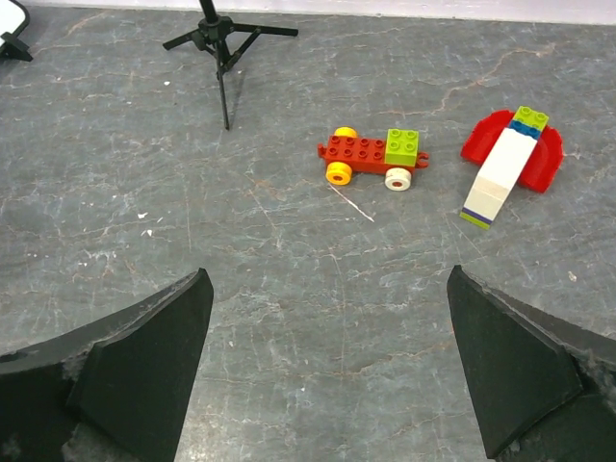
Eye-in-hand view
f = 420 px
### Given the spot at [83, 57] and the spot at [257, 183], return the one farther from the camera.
the spot at [83, 57]

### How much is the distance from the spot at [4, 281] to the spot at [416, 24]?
roughly 58.8 centimeters

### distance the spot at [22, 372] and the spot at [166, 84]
roughly 56.4 centimeters

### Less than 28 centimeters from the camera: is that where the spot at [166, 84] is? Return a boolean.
false

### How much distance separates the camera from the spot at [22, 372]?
roughly 6.2 centimeters

